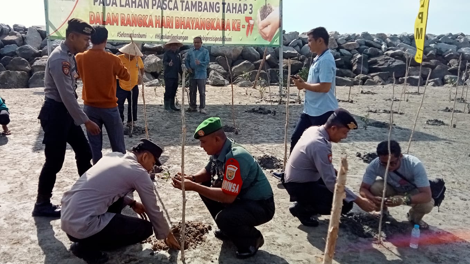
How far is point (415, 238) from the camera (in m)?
3.34
